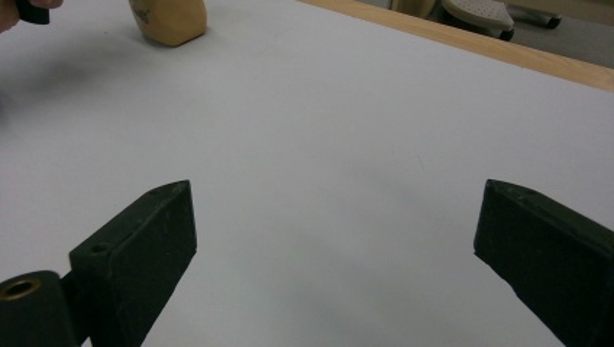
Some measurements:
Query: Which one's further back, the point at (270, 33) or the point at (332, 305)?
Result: the point at (270, 33)
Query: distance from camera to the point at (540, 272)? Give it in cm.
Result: 7.4 centimetres
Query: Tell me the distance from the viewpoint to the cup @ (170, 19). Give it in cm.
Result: 32.9 centimetres
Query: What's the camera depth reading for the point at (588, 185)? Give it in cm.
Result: 21.9 centimetres
